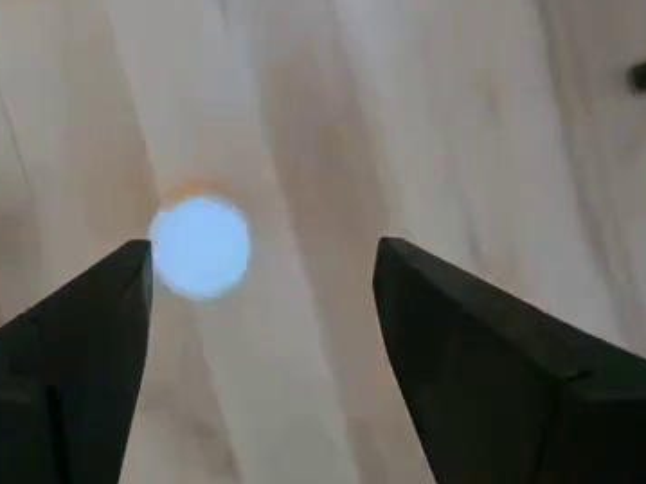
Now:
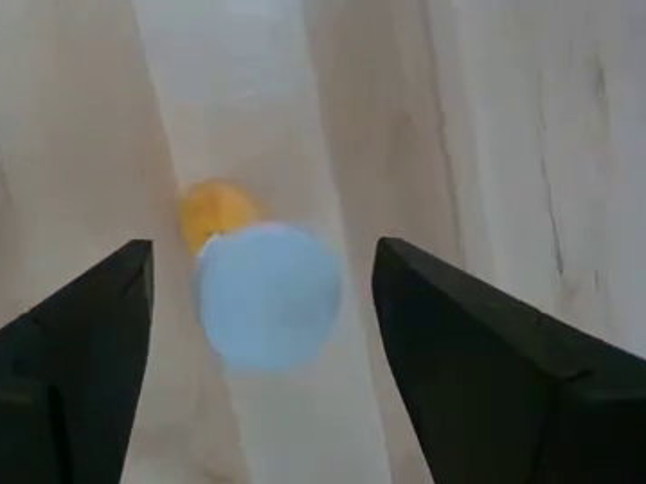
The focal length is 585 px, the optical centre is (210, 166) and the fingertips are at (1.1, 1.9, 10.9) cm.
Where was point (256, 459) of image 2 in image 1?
[233, 414]
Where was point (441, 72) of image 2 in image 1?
[362, 101]
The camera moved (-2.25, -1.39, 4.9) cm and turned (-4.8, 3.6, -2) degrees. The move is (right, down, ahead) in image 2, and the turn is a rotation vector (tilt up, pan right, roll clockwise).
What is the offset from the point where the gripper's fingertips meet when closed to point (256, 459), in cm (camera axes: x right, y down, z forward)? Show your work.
Same point in image 1: (233, 414)
Lens distortion: small
Corrected for the turn = (233, 414) rotated by (4.8, -3.6, 2) degrees = (189, 358)
Parallax in y = 358 − 459 = -101 px
Pixels from centre = 358 − 166 = 192 px
Depth = (focal length × move down − pixels from centre × move ahead) ÷ parallax = (585 × (-1.39) − 192 × 4.9) ÷ (-101) = (-813.15 − 940.8) ÷ (-101) = -1753.95 ÷ (-101) = 17.4 cm
Right of the camera = (x − centre x) × depth ÷ focal length = (256 − 210) × 17.4 ÷ 585 = 1.4 cm
Down from the camera = (y − centre y) × depth ÷ focal length = (459 − 166) × 17.4 ÷ 585 = 8.7 cm
From the fingertips = (right, down, depth) − fingertips = (1.4, 8.7, 17.4) − (1.1, 1.9, 10.9) = (0.3, 6.8, 6.5) cm
If I closed now, would that point be between the fingertips? no
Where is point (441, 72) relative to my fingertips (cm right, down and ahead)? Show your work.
Same point in image 1: (362, 101)
Lens distortion: small
Corrected for the turn = (362, 101) rotated by (4.8, -3.6, 2) degrees = (328, 57)
Parallax in x = 328 − 441 = -113 px
Pixels from centre = 328 − 210 = 118 px
Depth = (focal length × move right − pixels from centre × move ahead) ÷ parallax = (585 × (-2.25) − 118 × 4.9) ÷ (-113) = (-1316.25 − 578.2) ÷ (-113) = -1894.45 ÷ (-113) = 16.8 cm
Right of the camera = (x − centre x) × depth ÷ focal length = (441 − 210) × 16.8 ÷ 585 = 6.6 cm
Down from the camera = (y − centre y) × depth ÷ focal length = (72 − 166) × 16.8 ÷ 585 = -2.7 cm
From the fingertips = (right, down, depth) − fingertips = (6.6, -2.7, 16.8) − (1.1, 1.9, 10.9) = (5.5, -4.6, 5.9) cm
If I closed now, would that point be between the fingertips? no
